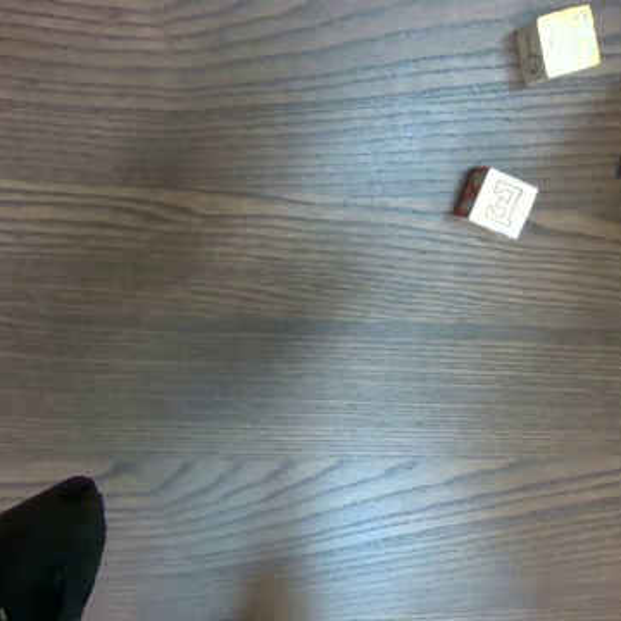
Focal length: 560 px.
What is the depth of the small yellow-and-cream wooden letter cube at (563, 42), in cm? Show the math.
Real span ≈ 4.0 cm
Edge pixels: (519, 55), (596, 34)
Apparent span = √((596 − 519)² + (55 − 34)²) = 80 px
Distance from the camera = focal length × real span ÷ apparent span = 560 × 4.0 ÷ 80 = 28.0 cm
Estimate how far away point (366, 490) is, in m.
0.364
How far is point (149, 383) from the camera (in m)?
0.327
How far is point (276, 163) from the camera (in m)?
0.307
